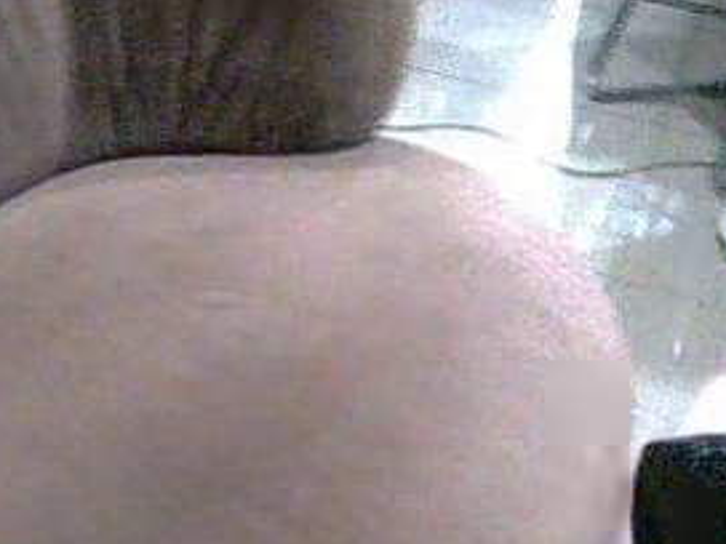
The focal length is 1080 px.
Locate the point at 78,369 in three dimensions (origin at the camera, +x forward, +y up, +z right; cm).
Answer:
(60.3, -5.6, -16.3)

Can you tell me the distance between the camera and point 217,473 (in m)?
0.546

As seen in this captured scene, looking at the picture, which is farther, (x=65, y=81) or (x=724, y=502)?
(x=65, y=81)

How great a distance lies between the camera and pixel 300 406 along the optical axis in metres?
0.594

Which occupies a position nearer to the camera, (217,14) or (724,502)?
(724,502)

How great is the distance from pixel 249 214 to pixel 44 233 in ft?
0.478

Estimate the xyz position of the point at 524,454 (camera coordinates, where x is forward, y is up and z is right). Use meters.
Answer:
(0.618, -0.104, 0.090)

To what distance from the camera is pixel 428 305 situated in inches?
27.32

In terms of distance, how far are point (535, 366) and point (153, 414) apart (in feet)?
0.793

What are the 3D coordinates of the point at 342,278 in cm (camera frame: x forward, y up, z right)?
(70.6, -0.5, -1.4)

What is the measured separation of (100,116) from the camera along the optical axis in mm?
856

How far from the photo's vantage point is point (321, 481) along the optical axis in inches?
21.81

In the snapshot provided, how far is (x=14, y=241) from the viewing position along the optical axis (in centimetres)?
72.1

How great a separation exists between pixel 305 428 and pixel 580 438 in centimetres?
17.6

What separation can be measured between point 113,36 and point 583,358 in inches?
16.67

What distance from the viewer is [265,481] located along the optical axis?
0.547m

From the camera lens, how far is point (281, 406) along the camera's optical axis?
23.30 inches

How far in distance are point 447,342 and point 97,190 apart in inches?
11.81

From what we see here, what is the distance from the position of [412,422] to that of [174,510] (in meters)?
0.149

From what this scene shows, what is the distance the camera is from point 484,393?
2.107 feet
